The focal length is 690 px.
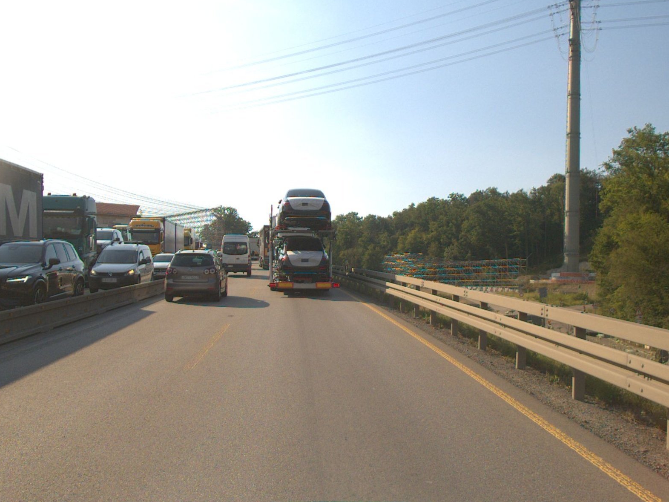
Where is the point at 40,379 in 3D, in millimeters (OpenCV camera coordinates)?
(-3466, 1443, 8007)

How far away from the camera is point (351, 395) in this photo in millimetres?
7295

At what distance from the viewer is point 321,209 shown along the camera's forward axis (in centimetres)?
2368

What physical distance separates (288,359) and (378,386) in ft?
7.52

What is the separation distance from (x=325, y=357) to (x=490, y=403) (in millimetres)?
3312

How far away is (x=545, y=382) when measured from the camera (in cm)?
860

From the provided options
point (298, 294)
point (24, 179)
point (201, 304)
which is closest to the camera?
point (201, 304)

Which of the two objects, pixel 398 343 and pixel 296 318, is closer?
pixel 398 343

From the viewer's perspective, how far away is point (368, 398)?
721cm

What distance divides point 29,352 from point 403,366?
5.56 m

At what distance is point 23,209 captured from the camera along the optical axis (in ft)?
71.8

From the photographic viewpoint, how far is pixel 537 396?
7.42m

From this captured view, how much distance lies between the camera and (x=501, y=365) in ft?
31.9

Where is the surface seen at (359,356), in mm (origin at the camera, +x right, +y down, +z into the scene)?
(370, 1482, 10226)

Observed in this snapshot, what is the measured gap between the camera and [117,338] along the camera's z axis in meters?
12.1

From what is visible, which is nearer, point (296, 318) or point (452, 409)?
point (452, 409)

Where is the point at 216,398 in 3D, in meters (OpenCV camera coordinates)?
(-1.21, 1.45, 7.05)

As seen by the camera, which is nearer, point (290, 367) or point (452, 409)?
point (452, 409)

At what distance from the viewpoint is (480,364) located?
31.0 feet

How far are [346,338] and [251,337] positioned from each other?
67.9 inches

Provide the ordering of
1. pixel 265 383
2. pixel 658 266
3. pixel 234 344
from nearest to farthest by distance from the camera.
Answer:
pixel 265 383 → pixel 234 344 → pixel 658 266

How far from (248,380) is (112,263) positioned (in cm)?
1901

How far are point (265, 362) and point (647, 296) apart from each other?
61.9 m
